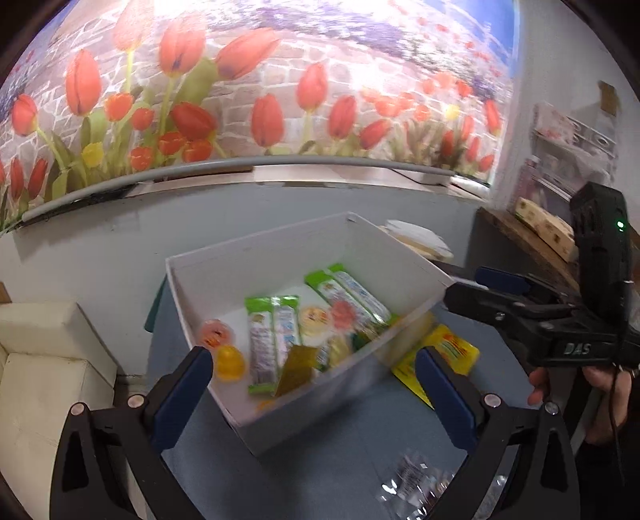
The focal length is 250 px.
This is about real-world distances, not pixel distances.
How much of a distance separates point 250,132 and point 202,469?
19.15 inches

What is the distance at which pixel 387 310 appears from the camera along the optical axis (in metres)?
0.372

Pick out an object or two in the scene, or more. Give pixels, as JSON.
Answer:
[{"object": "clear wrapper", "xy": [413, 475]}]

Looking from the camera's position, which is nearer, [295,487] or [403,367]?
[295,487]

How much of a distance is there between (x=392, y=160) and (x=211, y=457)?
62.0 centimetres

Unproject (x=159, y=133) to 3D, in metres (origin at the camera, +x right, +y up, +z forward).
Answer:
(-0.261, 0.241, 0.298)

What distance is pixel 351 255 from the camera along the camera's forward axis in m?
0.415

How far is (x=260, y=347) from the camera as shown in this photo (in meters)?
0.289

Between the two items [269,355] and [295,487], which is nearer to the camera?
[295,487]

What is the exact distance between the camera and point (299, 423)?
0.195 meters

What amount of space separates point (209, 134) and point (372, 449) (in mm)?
508

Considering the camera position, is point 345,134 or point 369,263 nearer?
point 369,263

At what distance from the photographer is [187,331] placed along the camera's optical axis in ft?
0.574

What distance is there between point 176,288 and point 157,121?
0.293m

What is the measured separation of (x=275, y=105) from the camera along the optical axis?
34.5 centimetres

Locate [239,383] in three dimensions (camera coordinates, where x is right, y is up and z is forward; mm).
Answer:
(-90, -125, 261)

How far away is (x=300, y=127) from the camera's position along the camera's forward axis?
388 mm

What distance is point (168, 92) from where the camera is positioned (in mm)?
259
